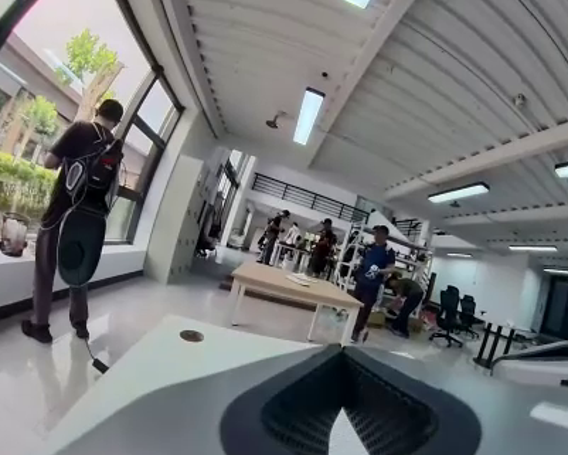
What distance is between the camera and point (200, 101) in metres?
3.28

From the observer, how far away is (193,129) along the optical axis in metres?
3.50

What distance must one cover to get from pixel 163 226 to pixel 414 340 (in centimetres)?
457.2

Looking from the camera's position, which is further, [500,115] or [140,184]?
[140,184]

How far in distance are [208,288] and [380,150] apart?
367.3cm

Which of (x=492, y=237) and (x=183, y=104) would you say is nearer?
(x=183, y=104)

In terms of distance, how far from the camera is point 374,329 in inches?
131.79

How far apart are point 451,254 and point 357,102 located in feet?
16.52

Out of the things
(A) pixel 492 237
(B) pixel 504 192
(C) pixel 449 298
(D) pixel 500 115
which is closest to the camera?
(D) pixel 500 115

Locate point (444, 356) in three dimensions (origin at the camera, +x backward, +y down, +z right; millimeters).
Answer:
(-2438, 2078, 2457)

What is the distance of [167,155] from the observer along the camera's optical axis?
3307mm

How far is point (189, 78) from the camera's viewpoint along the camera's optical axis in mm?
2696

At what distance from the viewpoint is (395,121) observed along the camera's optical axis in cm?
243.0

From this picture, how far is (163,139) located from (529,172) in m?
5.50

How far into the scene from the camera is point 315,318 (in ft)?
7.95

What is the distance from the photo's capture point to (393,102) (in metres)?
2.15

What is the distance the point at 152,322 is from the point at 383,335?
331.5cm

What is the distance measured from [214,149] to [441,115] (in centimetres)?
437.9

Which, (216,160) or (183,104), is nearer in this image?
(183,104)

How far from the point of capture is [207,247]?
4.96m

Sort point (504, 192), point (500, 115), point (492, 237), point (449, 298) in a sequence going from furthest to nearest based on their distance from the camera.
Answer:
1. point (492, 237)
2. point (449, 298)
3. point (504, 192)
4. point (500, 115)

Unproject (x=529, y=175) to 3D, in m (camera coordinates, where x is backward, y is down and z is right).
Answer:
(-1.816, -0.882, 3.414)

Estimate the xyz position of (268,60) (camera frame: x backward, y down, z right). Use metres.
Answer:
(-2.262, -1.956, -0.271)
